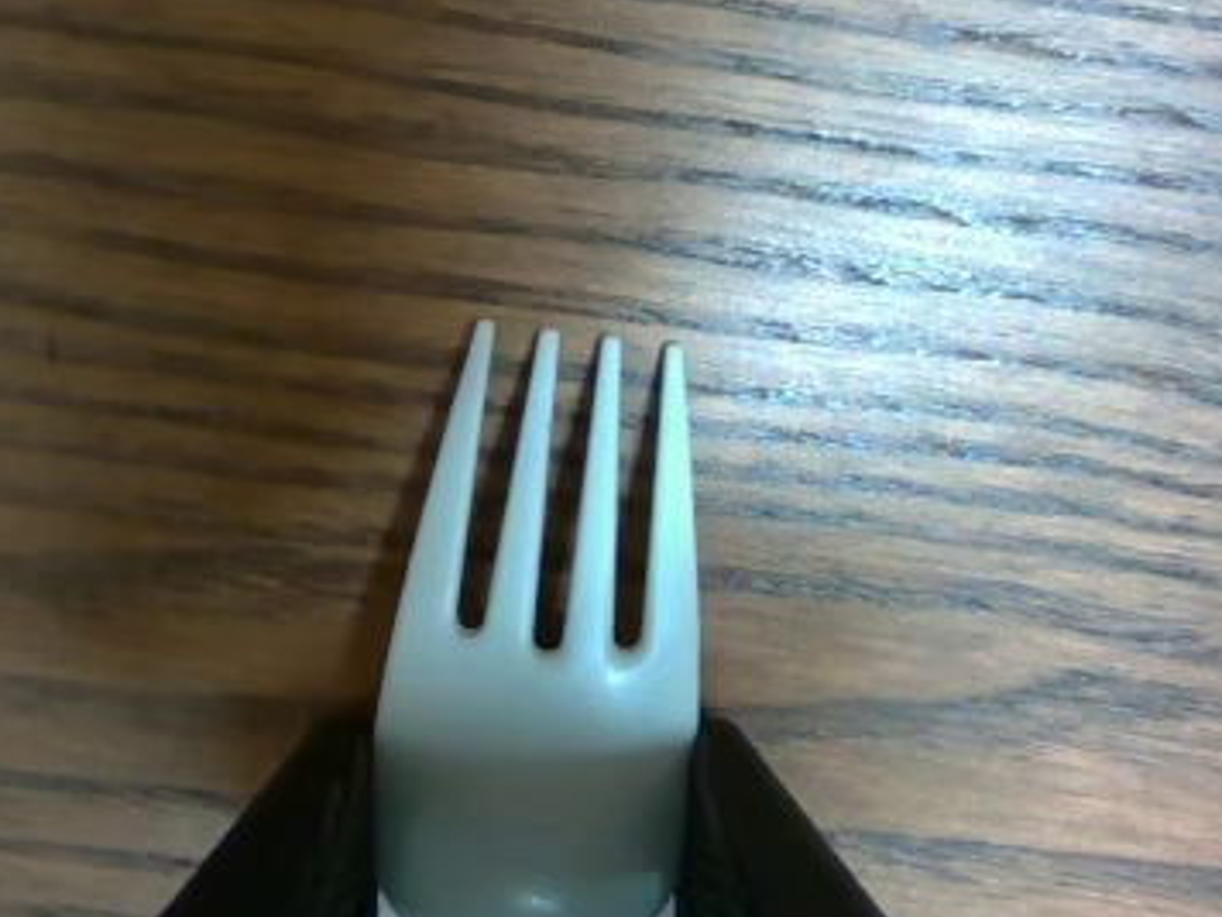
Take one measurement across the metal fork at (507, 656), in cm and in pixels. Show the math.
Real size ≈ 2.5 cm
Opposite edges: (393, 643), (699, 678)
Size in pixels = sqrt((699 - 393)^2 + (678 - 643)^2) = 308 px
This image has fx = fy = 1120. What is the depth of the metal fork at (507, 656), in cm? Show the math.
Distance from the camera = focal length * real size / size in pixels = 1120 * 2.5 / 308 = 9.1 cm
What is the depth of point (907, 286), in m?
0.092
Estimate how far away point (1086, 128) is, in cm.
9.0
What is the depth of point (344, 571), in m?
0.096
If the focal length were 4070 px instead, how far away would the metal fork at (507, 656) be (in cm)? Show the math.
Distance from the camera = focal length * real size / size in pixels = 4070 * 2.5 / 308 = 33.0 cm
